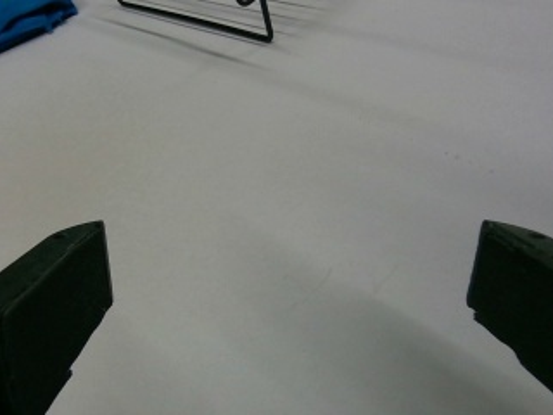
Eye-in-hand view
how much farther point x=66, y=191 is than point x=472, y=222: 2.2 inches
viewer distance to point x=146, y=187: 7.8 inches
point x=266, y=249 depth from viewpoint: 6.4 inches
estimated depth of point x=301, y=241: 6.3 inches
